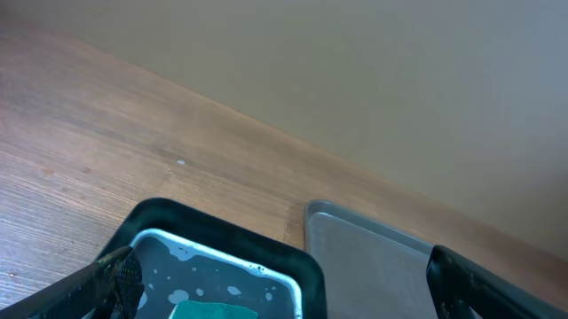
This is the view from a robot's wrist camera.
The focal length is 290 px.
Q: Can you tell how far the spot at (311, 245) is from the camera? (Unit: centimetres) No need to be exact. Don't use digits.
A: Thirty-seven centimetres.
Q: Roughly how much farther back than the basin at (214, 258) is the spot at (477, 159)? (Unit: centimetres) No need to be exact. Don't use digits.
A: Thirty-seven centimetres.
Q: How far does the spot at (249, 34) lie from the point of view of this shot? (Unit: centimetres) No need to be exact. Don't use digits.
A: Fifty-three centimetres.
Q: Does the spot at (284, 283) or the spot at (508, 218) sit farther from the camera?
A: The spot at (508, 218).
